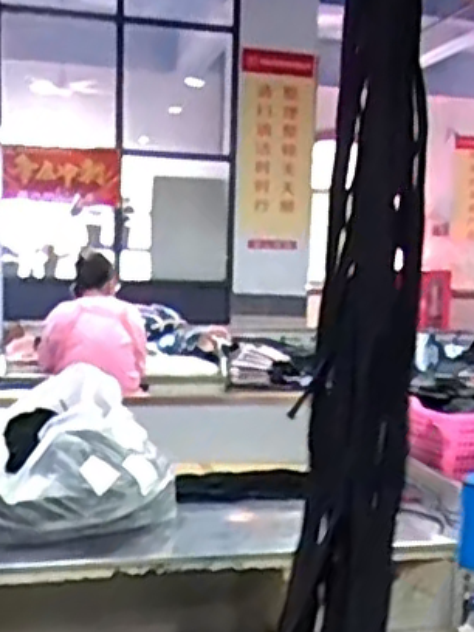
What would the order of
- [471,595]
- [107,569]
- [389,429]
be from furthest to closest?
[107,569] > [471,595] > [389,429]

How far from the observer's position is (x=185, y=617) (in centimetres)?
212.7

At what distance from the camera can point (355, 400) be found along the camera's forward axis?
1.522 ft

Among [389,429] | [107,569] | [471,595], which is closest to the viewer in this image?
[389,429]

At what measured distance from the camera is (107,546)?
175.3 cm

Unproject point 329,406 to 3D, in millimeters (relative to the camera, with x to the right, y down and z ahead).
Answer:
(49, 48, 473)

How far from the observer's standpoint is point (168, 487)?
1854 millimetres

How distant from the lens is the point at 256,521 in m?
1.840

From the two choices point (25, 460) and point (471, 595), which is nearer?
point (471, 595)

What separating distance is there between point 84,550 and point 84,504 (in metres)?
0.145

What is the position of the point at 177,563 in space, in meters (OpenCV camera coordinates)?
(-0.109, 0.457, 1.645)

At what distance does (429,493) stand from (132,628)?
0.782 meters

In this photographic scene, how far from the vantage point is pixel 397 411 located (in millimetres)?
470

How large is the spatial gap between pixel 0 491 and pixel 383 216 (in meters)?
1.262

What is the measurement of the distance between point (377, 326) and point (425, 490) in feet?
5.258

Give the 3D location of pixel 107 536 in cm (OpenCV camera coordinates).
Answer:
(-25.0, 43.0, 174.4)

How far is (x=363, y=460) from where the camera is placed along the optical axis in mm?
463

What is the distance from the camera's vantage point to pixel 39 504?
5.365ft

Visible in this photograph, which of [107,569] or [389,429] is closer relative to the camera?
[389,429]

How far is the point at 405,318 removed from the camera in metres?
0.465

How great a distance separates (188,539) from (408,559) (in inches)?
17.49

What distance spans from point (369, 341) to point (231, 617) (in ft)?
5.990
